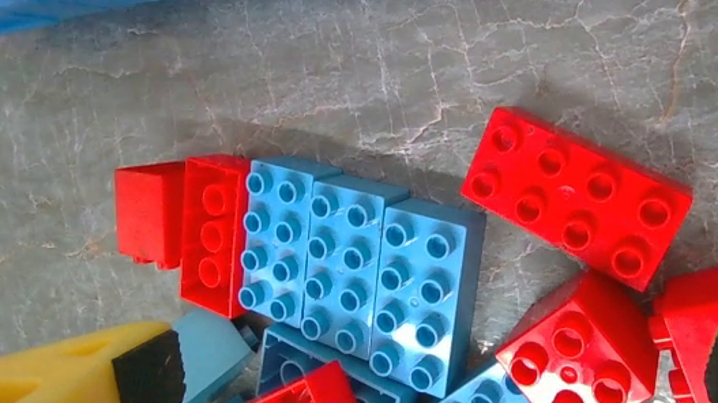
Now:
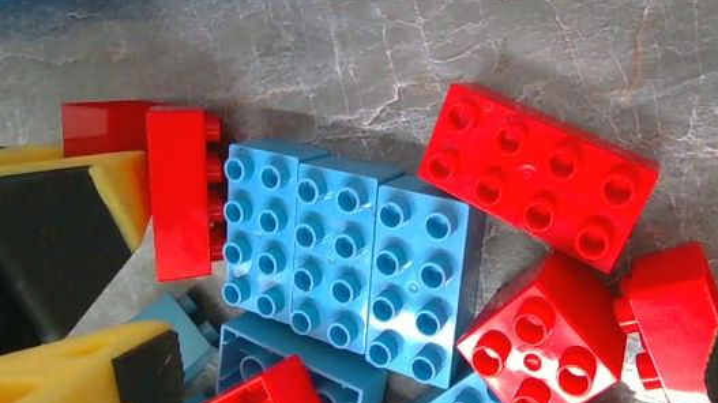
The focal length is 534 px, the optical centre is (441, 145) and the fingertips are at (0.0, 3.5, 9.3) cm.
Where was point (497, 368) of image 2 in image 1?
[535, 378]
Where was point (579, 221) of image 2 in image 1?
[616, 241]
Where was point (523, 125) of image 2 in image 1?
[564, 149]
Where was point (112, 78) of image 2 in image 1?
[166, 91]
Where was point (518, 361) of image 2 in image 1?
[555, 373]
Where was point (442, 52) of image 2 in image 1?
[485, 76]
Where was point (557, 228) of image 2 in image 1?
[594, 247]
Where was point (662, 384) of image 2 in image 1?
[695, 401]
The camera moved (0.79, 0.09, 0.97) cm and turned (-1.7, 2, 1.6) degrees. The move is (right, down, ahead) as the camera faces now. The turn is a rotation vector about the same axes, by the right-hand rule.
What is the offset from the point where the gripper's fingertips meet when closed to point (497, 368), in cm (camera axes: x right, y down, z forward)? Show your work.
In image 1: (535, 378)
Lens distortion: small
Without the rotation = (535, 378) rotated by (1.7, -2, -1.6) degrees = (521, 356)
Shift in x = 521 - 497 = 24 px
Pixels from centre = 521 - 441 = 80 px
Depth = (focal length · move right - pixels from centre · move ahead) / shift = (534 · 0.79 - 80 · 0.97) / 24 = (421.86 - 77.6) / 24 = 344.26 / 24 = 14.3 cm
Right of the camera = (x - centre x) · depth / focal length = (497 - 441) · 14.3 / 534 = 1.5 cm
Down from the camera = (y - centre y) · depth / focal length = (368 - 145) · 14.3 / 534 = 6.0 cm
From the fingertips = (right, down, depth) - fingertips = (1.5, 6.0, 14.3) - (0.0, 3.5, 9.3) = (1.5, 2.5, 5.0) cm
If I closed now, would that point be between the fingertips? no
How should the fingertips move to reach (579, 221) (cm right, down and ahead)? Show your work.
In image 1: (616, 241)
Lens distortion: small
Without the rotation = (616, 241) rotated by (1.7, -2, -1.6) degrees = (597, 219)
Shift in x = 597 - 579 = 18 px
Pixels from centre = 597 - 441 = 156 px
Depth = (focal length · move right - pixels from centre · move ahead) / shift = (534 · 0.79 - 156 · 0.97) / 18 = (421.86 - 151.32) / 18 = 270.54 / 18 = 15.0 cm
Right of the camera = (x - centre x) · depth / focal length = (579 - 441) · 15.0 / 534 = 3.9 cm
Down from the camera = (y - centre y) · depth / focal length = (221 - 145) · 15.0 / 534 = 2.1 cm
From the fingertips = (right, down, depth) - fingertips = (3.9, 2.1, 15.0) - (0.0, 3.5, 9.3) = (3.9, -1.4, 5.7) cm
If I closed now, would that point be between the fingertips? no
